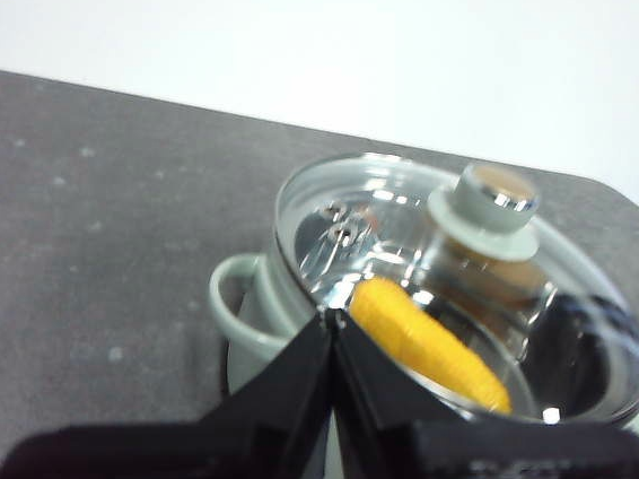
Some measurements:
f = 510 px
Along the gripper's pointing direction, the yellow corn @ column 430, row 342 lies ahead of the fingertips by 15.0 cm.
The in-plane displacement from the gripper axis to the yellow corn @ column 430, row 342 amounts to 6.0 cm to the right and 10.6 cm down.
